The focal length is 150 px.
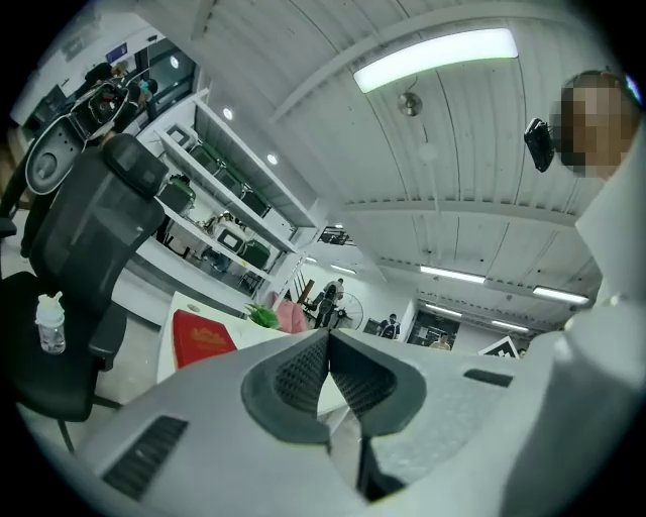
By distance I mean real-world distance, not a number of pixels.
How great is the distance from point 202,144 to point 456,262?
410.6cm

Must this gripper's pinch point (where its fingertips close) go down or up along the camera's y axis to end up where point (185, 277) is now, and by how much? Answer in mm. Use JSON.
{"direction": "down", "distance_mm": 142}

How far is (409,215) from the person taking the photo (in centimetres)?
223.1

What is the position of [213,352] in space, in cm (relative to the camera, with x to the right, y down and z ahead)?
(-27.3, 24.0, 28.2)

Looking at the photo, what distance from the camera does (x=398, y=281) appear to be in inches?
178.49

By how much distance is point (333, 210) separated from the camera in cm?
270.0

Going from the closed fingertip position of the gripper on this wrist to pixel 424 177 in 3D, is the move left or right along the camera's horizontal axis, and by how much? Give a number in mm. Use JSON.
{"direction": "right", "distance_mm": 1208}

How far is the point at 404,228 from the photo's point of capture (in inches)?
101.49

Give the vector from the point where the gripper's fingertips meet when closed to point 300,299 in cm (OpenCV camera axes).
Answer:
(-82.3, 139.1, 463.2)

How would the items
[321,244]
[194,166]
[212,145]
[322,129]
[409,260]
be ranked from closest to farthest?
[194,166]
[212,145]
[322,129]
[409,260]
[321,244]

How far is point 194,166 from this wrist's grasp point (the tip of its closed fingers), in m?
1.48

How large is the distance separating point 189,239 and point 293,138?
2.50 meters

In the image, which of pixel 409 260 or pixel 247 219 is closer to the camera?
pixel 247 219

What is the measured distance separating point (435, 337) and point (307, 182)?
6.50 metres

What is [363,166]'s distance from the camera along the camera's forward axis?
1905mm

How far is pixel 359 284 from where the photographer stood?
200.71 inches

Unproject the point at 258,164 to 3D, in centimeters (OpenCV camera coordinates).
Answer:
(-62.0, -84.1, 122.7)

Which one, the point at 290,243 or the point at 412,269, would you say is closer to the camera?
the point at 290,243

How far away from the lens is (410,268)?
3.47 meters

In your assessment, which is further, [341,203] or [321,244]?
[321,244]

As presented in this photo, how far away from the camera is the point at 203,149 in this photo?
95.4cm

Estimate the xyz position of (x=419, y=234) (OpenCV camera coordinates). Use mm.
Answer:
(1689, -357, 2484)

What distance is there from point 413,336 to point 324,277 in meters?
4.15

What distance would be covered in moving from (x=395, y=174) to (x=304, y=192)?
163.1cm

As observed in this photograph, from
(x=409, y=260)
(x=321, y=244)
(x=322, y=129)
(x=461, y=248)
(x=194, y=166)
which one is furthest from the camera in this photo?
(x=321, y=244)

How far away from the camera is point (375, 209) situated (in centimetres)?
230.0

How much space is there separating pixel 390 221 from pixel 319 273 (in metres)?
3.99
